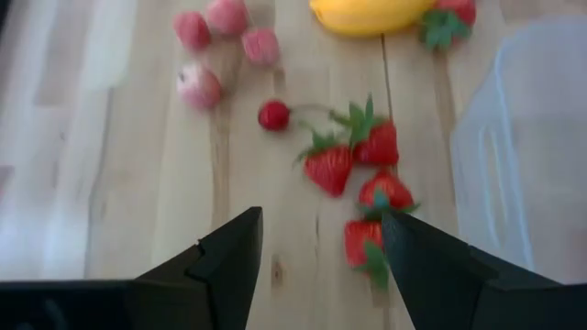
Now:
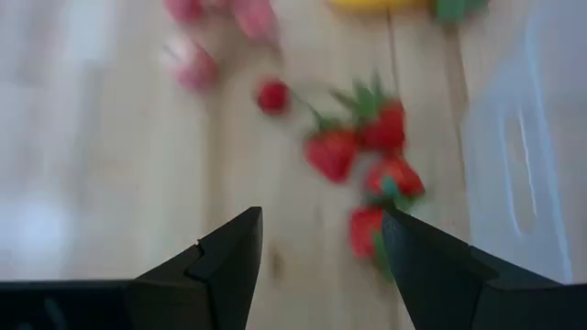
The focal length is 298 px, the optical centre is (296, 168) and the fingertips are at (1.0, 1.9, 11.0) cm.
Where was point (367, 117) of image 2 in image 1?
[362, 136]
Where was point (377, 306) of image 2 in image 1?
[370, 313]
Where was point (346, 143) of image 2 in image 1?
[342, 160]
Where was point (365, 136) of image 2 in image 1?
[360, 153]
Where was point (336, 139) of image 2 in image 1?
[333, 156]
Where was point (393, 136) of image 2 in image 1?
[385, 153]
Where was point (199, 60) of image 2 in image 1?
[207, 83]
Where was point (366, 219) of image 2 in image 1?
[361, 230]
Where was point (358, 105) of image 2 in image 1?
[353, 125]
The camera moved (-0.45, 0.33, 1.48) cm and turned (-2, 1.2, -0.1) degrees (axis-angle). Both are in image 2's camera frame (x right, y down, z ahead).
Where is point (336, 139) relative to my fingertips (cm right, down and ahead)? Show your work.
Same point in image 1: (333, 156)
Lens distortion: small
With the camera's turn undone = (333, 156) rotated by (2, -1.2, 0.1) degrees = (327, 146)
Parallax in x = 327 - 336 = -9 px, too small to triangulate
Depth ≈ 17.0 cm
Right of the camera = (x - centre x) * depth / focal length = (336 - 296) * 17.0 / 298 = 2.3 cm
Down from the camera = (y - centre y) * depth / focal length = (139 - 168) * 17.0 / 298 = -1.7 cm
From the fingertips = (right, down, depth) - fingertips = (2.3, -1.7, 17.0) - (1.0, 1.9, 11.0) = (1.3, -3.6, 6.0) cm
Between the fingers? no
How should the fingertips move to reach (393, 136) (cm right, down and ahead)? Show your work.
Same point in image 1: (385, 153)
Lens distortion: small
With the camera's turn undone = (385, 153) rotated by (2, -1.2, 0.1) degrees = (378, 143)
Parallax in x = 378 - 393 = -15 px
Pixels from centre = 378 - 296 = 82 px
Depth = (focal length * move right - pixels from centre * move ahead) / parallax = (298 * (-0.45) - 82 * 1.48) / (-15) = (-134.1 - 121.36) / (-15) = -255.46 / (-15) = 17.0 cm
Right of the camera = (x - centre x) * depth / focal length = (393 - 296) * 17.0 / 298 = 5.5 cm
Down from the camera = (y - centre y) * depth / focal length = (136 - 168) * 17.0 / 298 = -1.8 cm
From the fingertips = (right, down, depth) - fingertips = (5.5, -1.8, 17.0) - (1.0, 1.9, 11.0) = (4.5, -3.7, 6.0) cm
Between the fingers? no
